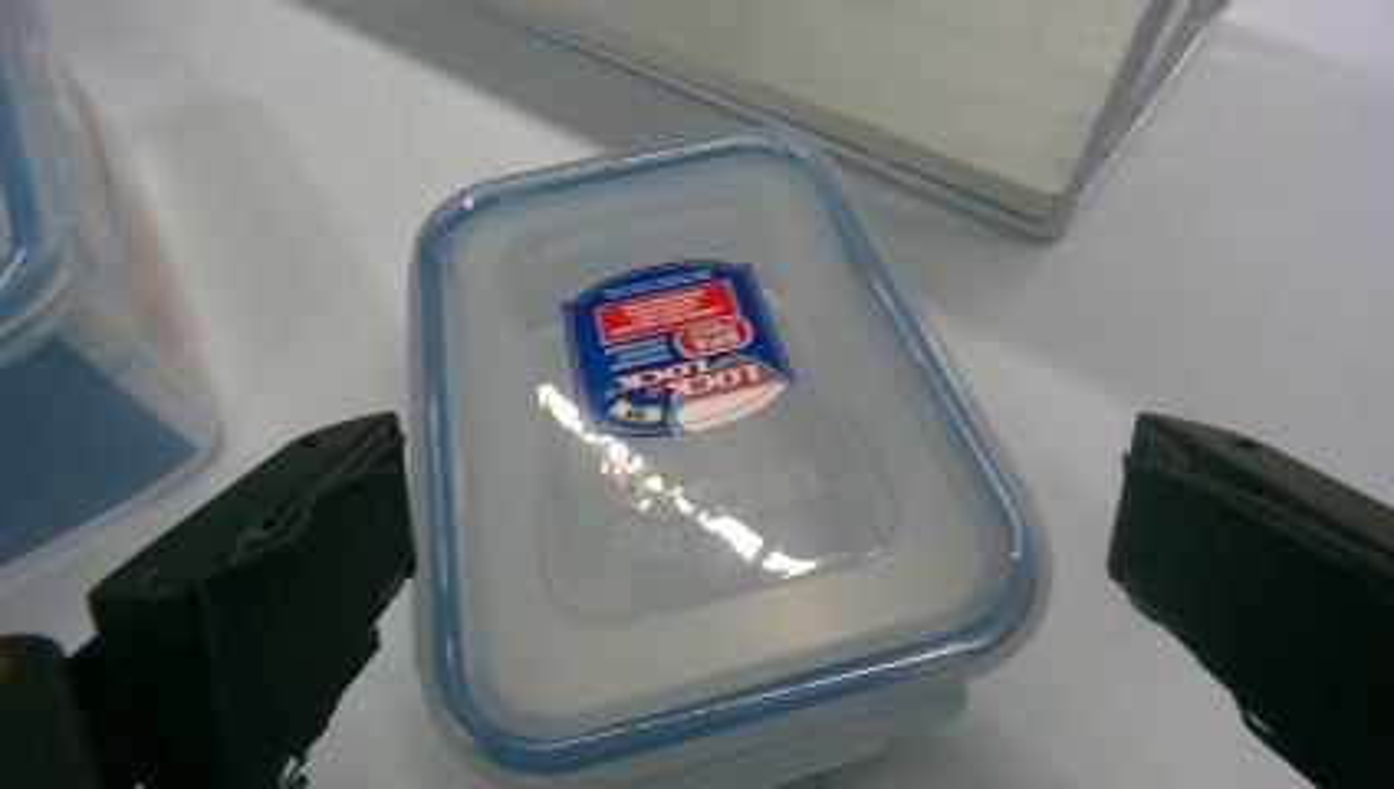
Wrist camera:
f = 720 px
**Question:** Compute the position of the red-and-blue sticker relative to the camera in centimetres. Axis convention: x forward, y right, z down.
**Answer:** 12.9, -0.3, -0.5

